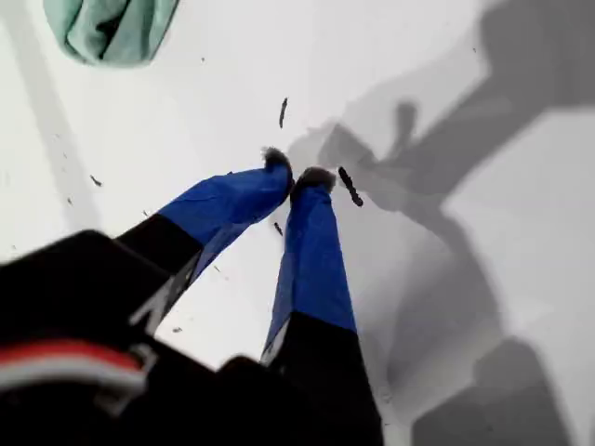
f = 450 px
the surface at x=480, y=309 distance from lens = 16 centimeters
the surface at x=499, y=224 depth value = 15 centimeters
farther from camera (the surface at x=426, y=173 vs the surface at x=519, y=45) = the surface at x=426, y=173
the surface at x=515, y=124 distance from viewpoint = 14 centimeters
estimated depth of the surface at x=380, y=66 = 15 centimeters
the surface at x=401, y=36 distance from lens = 15 centimeters
